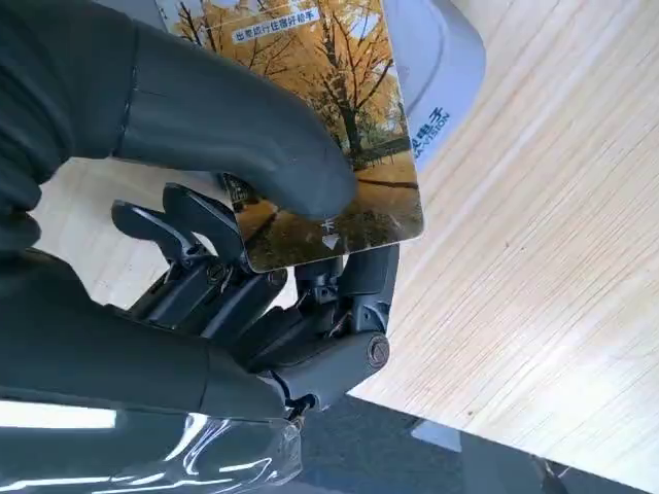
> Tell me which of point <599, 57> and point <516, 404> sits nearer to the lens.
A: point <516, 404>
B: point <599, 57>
B: point <599, 57>
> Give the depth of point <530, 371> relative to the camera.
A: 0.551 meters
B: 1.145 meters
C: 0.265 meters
C: 0.265 meters
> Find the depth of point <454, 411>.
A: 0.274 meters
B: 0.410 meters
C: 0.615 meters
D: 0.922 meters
A: 0.274 meters
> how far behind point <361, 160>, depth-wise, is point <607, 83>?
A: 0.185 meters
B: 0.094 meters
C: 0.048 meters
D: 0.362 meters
C: 0.048 meters
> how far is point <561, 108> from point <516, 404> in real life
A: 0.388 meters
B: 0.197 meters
B: 0.197 meters
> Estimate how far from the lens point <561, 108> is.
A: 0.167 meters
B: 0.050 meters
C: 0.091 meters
A: 0.167 meters
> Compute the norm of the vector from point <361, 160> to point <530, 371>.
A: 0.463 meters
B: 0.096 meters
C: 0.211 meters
C: 0.211 meters
